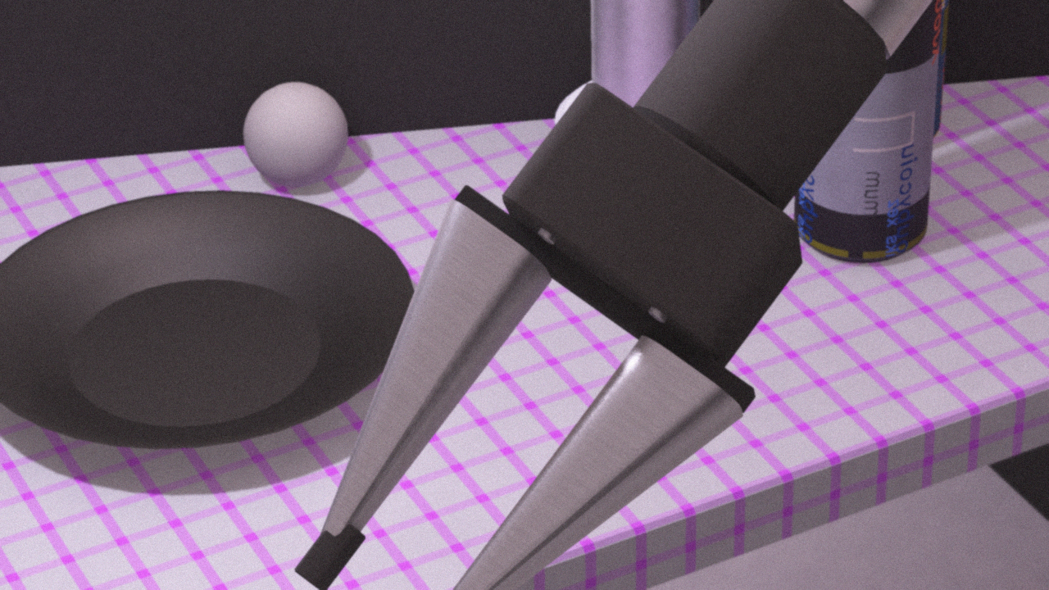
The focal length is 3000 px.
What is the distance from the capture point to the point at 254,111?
1218 millimetres

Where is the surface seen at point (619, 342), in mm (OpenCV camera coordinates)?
(36, 18, 1140)

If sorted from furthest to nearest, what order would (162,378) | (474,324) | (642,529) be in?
(162,378) > (642,529) > (474,324)

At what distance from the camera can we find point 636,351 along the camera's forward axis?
733 millimetres

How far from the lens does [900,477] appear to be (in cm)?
109.8

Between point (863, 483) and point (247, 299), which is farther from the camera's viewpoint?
point (247, 299)

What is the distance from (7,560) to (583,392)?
22.2cm

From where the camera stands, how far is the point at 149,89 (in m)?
1.242

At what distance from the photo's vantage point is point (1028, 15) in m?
1.277

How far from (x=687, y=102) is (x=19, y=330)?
46.4cm

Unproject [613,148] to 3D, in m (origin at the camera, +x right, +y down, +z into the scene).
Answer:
(0.022, -0.036, 0.733)

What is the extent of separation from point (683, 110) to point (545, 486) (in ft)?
0.322

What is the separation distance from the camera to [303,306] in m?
1.157

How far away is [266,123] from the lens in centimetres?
121.0

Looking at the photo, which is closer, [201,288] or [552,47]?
[201,288]

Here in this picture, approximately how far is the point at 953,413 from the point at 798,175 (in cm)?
37.3

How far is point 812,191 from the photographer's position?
46.02 inches

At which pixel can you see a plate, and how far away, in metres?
[196, 319], 1.152 metres
